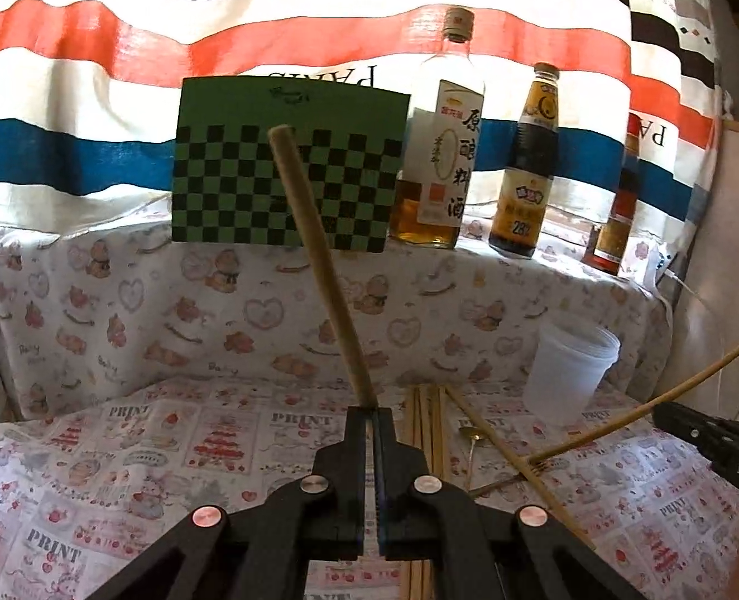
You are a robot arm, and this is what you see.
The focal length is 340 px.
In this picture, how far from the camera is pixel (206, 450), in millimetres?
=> Around 227mm.
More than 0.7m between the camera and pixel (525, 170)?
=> Nope.
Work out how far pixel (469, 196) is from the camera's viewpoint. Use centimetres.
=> Around 38.1cm.
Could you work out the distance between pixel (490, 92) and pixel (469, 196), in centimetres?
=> Around 13.0cm.
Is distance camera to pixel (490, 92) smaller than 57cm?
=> Yep.
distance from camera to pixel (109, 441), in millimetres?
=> Around 219mm.
